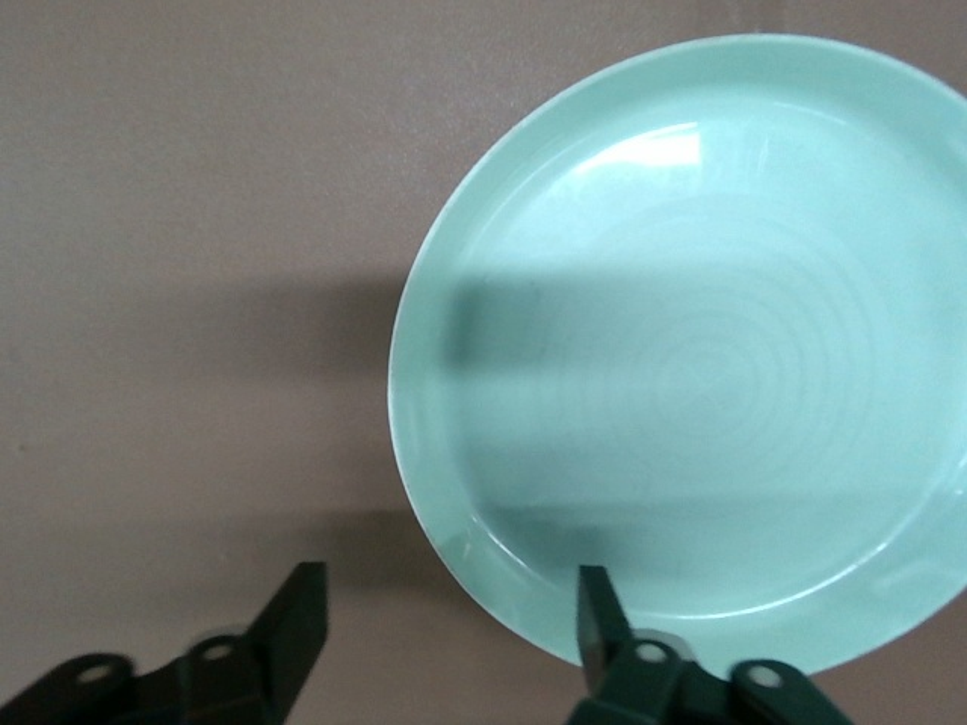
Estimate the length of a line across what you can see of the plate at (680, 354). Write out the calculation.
Physical size ≈ 17.5 cm
Edges: (677, 46), (677, 633)
Apparent size = 633 - 46 = 587 px
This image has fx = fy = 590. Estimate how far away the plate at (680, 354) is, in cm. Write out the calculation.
Distance = focal length · physical size / apparent size = 590 · 17.5 / 587 = 17.6 cm
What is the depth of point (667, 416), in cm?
17.8
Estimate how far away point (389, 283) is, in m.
0.173
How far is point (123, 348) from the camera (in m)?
0.180
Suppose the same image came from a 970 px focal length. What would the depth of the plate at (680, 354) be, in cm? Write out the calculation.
Distance = focal length · physical size / apparent size = 970 · 17.5 / 587 = 28.9 cm
